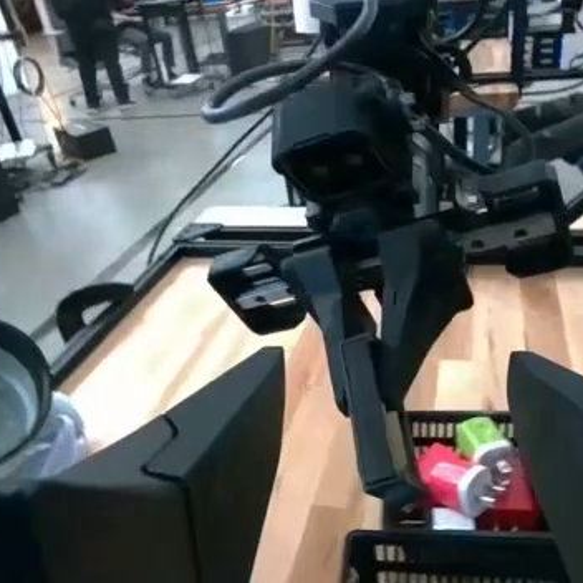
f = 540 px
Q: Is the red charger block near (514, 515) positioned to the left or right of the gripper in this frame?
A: Right
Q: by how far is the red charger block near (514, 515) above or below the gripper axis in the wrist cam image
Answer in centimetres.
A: Down 24 cm
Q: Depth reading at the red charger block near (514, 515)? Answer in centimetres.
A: 39 cm
